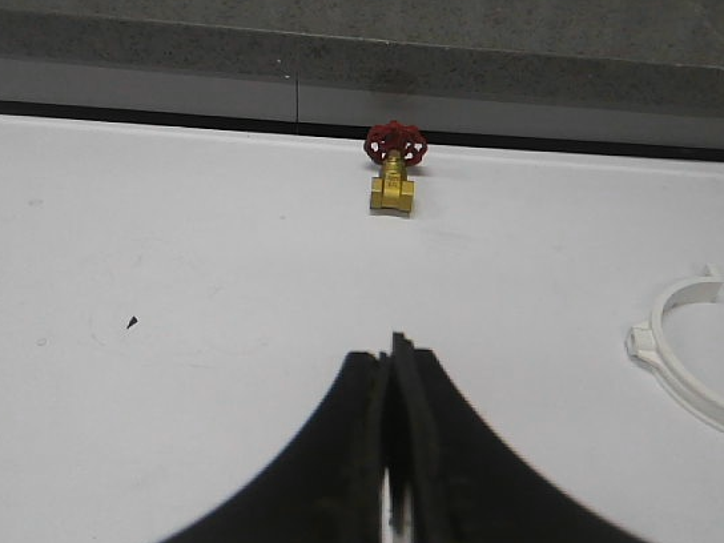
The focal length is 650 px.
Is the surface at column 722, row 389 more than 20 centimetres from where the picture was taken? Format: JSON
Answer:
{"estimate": true}
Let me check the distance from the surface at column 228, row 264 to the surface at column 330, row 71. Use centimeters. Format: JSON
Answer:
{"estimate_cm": 19.6}
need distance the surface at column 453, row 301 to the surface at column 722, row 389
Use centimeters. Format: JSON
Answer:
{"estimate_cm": 17.5}
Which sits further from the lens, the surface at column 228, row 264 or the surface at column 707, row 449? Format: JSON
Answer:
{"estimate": "surface at column 228, row 264"}
